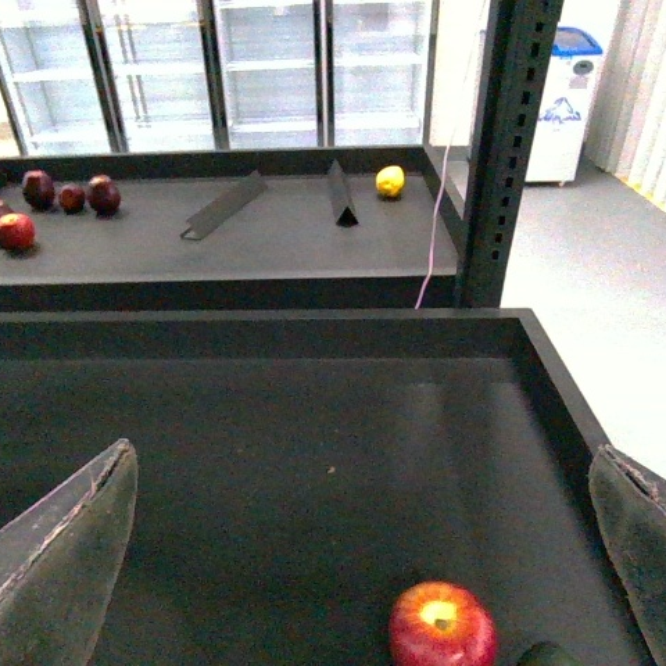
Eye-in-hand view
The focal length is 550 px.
gripper-frame in-plane fingertip move to the round red apple located at 439,627 ... Right: 3.3 in; down: 12.8 in
remaining stroke from the jaw tips to the round red apple located at 439,627 ... 6.9 in
